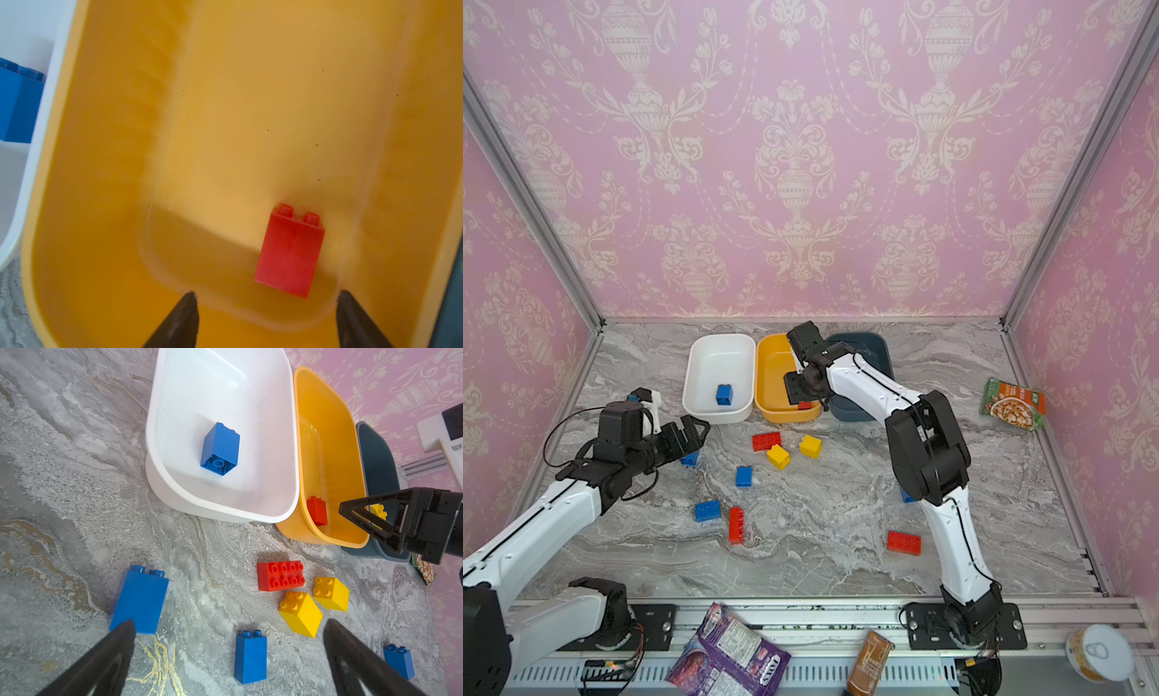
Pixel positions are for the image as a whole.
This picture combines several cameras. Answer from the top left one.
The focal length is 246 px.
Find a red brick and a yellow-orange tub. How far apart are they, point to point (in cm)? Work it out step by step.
Red brick: pixel (290, 255), depth ≈ 13.7 cm
Yellow-orange tub: pixel (104, 179), depth ≈ 13.2 cm
Gap in the image plane ≈ 10.8 cm
Depth gap = 13.7 - 13.2 = 0.5 cm
Straight-line distance = √(gap in the image plane² + depth gap²) = √(10.8² + 0.5²) = 10.8 cm
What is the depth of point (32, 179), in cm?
10.5
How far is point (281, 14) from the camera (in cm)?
15.4
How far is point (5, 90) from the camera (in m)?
0.145
